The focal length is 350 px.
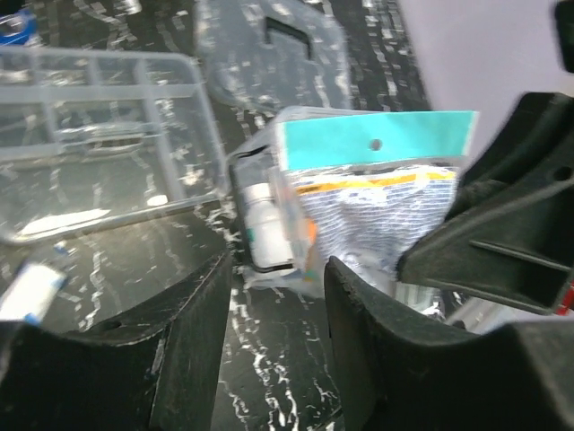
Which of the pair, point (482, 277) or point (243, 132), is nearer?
point (482, 277)

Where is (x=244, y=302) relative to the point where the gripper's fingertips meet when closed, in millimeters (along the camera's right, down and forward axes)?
(-38, 72, 232)

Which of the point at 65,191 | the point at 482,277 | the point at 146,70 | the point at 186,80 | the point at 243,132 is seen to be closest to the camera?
the point at 482,277

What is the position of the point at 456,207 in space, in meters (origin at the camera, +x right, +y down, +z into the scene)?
(0.082, -0.005, 0.162)

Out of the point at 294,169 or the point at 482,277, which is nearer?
the point at 294,169

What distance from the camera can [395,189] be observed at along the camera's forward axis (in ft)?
0.473

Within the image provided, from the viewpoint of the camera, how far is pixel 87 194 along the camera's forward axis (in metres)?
0.312

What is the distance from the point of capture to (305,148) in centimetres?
13.8

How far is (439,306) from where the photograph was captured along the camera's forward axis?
0.582m

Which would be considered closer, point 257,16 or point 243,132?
point 243,132

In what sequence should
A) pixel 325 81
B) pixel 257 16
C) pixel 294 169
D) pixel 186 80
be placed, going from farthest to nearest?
1. pixel 325 81
2. pixel 257 16
3. pixel 186 80
4. pixel 294 169

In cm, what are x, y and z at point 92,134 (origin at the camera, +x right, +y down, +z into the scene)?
(-17.4, -7.7, 32.3)

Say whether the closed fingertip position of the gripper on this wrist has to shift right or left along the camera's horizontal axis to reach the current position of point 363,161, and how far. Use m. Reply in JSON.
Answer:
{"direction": "right", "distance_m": 0.036}

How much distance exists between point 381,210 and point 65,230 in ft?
0.884

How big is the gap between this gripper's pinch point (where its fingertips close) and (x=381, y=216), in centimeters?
4.8

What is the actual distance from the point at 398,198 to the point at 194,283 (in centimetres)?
8.8

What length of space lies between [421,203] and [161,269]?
26.4 centimetres

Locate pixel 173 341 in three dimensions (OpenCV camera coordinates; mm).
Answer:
(-22, 26, 73)

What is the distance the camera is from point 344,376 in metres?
0.102

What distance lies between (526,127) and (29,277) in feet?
1.085

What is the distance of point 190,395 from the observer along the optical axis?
0.087m

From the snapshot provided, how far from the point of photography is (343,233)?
0.148 m

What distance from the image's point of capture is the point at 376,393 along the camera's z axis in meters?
0.069

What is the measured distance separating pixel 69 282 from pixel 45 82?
17.7 centimetres

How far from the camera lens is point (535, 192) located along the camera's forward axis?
0.147 metres

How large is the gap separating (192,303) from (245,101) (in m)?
0.376

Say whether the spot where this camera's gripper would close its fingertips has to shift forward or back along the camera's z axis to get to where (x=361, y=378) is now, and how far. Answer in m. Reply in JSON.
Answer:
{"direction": "back", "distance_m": 0.068}
